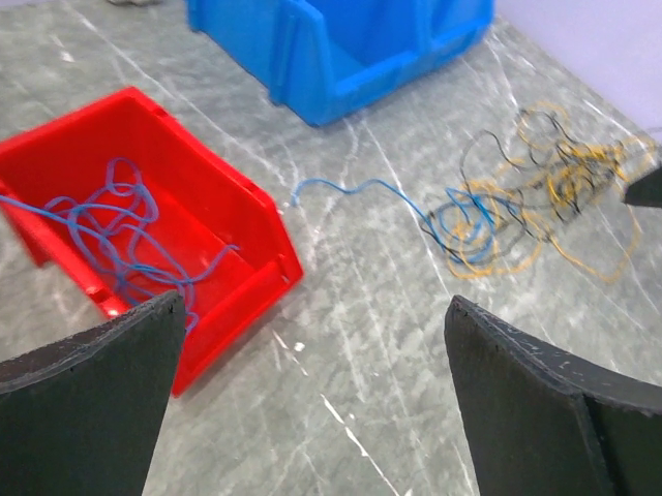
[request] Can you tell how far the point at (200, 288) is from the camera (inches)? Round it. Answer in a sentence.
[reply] The estimated depth of the point at (200, 288) from the camera is 13 in.
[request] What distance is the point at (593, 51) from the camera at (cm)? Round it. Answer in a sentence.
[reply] Measured from the camera, the point at (593, 51) is 65 cm away.
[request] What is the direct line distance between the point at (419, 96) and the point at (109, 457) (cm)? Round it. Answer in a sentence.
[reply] The real-world distance between the point at (419, 96) and the point at (109, 457) is approximately 51 cm.
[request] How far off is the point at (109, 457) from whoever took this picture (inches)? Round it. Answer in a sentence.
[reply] The point at (109, 457) is at a depth of 4 in.
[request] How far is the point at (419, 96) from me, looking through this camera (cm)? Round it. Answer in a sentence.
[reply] The range from the camera to the point at (419, 96) is 53 cm.
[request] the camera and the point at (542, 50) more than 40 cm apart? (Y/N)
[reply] Y.
